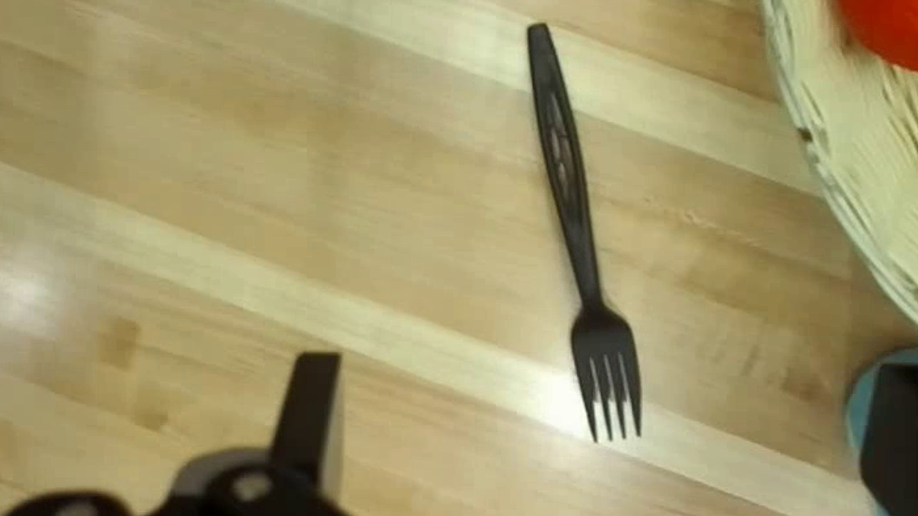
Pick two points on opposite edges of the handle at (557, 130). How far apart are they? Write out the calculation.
True size ≈ 11.0 cm
Edge pixels: (536, 24), (592, 303)
Size in the image = sqrt((592 - 536)^2 + (303 - 24)^2) = 285 px
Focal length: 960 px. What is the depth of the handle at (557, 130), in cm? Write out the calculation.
Distance from the camera = focal length * true size / size in the image = 960 * 11.0 / 285 = 37.1 cm
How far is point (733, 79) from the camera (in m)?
0.350
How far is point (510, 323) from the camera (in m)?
0.402
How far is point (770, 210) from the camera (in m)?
0.365
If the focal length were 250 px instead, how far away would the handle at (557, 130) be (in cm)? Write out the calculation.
Distance from the camera = focal length * true size / size in the image = 250 * 11.0 / 285 = 9.6 cm
